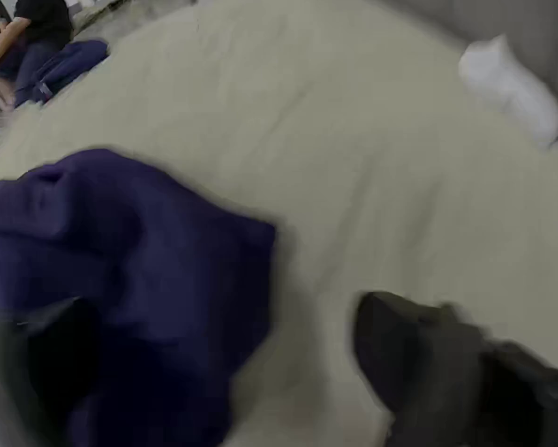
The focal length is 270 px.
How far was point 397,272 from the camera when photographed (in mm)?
149

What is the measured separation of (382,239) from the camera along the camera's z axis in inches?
6.27

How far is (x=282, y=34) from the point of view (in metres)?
0.288

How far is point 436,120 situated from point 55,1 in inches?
69.93

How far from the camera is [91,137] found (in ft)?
0.973

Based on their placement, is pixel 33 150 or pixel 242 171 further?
pixel 33 150

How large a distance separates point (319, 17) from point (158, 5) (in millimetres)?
3486

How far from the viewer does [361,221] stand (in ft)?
0.548

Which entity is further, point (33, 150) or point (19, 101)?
point (19, 101)

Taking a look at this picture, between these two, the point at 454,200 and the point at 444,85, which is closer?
the point at 454,200

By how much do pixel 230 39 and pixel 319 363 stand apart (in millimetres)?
390

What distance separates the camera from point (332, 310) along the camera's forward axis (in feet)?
0.490

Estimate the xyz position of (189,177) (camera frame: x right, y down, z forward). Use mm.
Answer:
(-77, -38, 217)

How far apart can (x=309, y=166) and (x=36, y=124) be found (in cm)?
67.2

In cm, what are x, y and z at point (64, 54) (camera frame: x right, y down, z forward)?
(-59.2, -46.0, 47.1)

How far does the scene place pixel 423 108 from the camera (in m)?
0.190

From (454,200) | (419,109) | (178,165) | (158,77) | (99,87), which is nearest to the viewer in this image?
(454,200)

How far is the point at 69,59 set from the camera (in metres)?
0.472

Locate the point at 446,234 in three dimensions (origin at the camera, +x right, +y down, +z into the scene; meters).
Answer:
(0.104, 0.011, 0.149)

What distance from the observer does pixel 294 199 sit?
0.185m

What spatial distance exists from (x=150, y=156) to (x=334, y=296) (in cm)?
21.4

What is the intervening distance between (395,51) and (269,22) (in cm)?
19.8

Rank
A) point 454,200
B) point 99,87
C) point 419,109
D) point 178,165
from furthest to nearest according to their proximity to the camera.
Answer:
1. point 99,87
2. point 178,165
3. point 419,109
4. point 454,200
